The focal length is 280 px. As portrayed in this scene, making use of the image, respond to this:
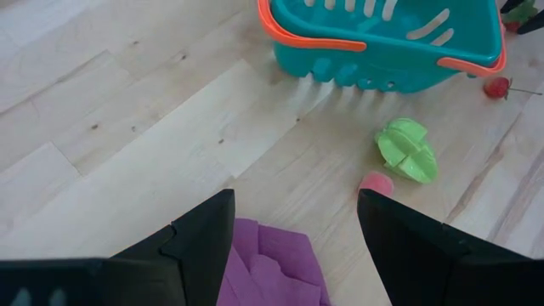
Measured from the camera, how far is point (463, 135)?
1.082 feet

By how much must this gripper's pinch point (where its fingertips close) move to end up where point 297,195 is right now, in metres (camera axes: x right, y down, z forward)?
(0.013, 0.021, 0.165)

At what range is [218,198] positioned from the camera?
96 millimetres

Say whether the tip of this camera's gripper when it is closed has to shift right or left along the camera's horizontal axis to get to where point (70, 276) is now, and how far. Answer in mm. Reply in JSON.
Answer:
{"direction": "left", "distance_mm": 36}

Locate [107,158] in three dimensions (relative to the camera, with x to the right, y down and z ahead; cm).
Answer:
(-15.4, 0.3, 25.2)

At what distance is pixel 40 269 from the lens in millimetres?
35

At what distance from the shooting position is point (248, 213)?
0.26 metres

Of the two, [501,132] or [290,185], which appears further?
[501,132]

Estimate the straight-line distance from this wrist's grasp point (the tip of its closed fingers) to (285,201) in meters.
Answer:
0.16

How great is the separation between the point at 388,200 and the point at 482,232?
0.29 meters

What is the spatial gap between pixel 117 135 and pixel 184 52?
0.11 metres

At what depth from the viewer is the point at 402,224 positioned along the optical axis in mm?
75

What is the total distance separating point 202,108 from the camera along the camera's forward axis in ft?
0.92

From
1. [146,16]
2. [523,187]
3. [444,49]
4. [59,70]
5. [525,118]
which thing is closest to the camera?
[444,49]

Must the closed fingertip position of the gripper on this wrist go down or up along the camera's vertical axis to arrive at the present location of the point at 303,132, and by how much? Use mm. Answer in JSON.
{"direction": "up", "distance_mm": 44}

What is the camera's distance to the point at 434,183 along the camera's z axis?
0.30 meters

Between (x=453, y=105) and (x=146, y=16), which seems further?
(x=453, y=105)

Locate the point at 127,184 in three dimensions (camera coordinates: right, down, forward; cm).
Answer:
(-13.3, 2.7, 24.9)

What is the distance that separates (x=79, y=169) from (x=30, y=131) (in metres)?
0.06

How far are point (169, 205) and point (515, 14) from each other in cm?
51.6

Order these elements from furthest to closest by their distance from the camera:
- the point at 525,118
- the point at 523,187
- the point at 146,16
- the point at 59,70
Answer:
the point at 525,118 > the point at 523,187 > the point at 146,16 > the point at 59,70

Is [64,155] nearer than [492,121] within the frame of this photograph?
Yes

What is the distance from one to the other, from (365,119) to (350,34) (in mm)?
121

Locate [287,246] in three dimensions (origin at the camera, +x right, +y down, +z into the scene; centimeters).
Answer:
(1.2, 7.9, 24.0)

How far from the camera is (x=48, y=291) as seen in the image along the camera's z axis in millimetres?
36

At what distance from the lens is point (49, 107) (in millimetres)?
254

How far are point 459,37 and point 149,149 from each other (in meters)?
0.34
